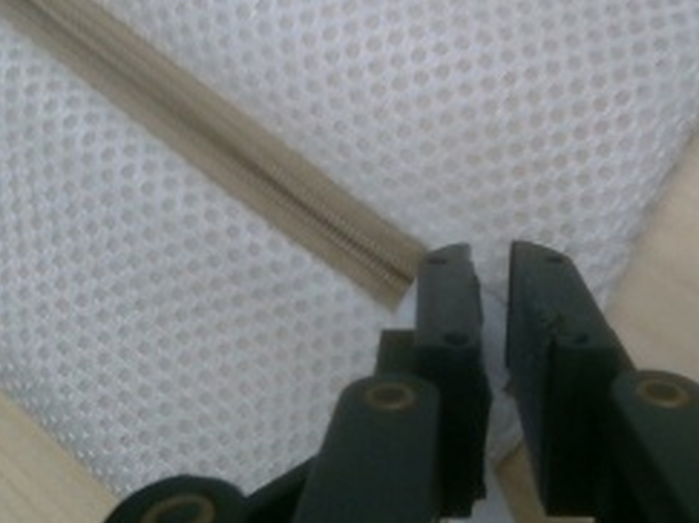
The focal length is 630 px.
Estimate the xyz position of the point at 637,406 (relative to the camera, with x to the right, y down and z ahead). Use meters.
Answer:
(0.028, 0.014, 0.059)

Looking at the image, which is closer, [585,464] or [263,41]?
[585,464]

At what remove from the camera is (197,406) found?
0.107 metres

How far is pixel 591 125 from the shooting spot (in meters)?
0.090

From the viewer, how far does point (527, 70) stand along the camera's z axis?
0.093 metres

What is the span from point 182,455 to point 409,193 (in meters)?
0.057

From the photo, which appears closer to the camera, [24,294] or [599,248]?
[599,248]

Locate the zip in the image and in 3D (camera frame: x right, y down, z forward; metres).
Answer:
(381, 265), at (0.005, 0.001, 0.099)

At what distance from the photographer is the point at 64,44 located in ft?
0.396

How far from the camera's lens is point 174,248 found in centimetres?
10.9

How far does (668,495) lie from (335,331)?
0.059 meters

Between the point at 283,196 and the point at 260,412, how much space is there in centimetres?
3.5

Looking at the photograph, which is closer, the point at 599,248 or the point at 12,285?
the point at 599,248

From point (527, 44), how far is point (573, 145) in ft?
0.056

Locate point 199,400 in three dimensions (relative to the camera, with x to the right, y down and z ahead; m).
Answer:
(-0.024, 0.023, 0.106)

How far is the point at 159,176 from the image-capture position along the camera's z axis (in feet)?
0.360

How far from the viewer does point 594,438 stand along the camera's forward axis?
66 millimetres

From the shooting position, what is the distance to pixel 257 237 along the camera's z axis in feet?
0.340
